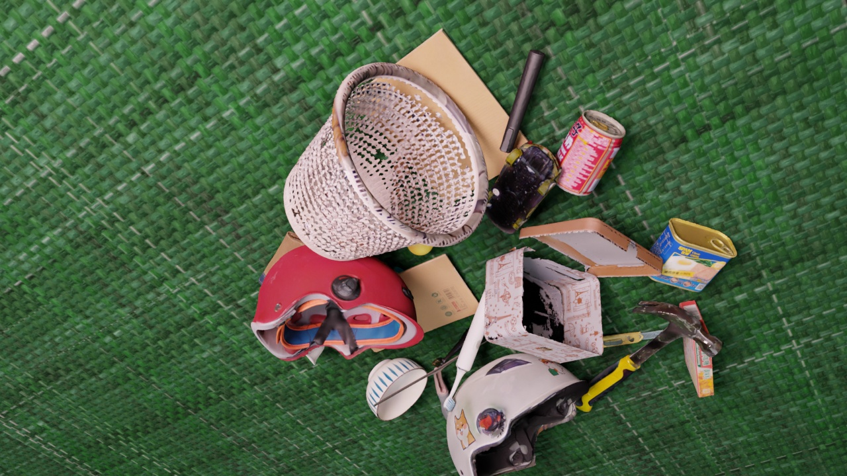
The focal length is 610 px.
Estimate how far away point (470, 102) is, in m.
0.80
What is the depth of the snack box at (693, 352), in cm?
100.2
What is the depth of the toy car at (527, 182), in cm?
82.1
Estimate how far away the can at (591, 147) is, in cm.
78.7
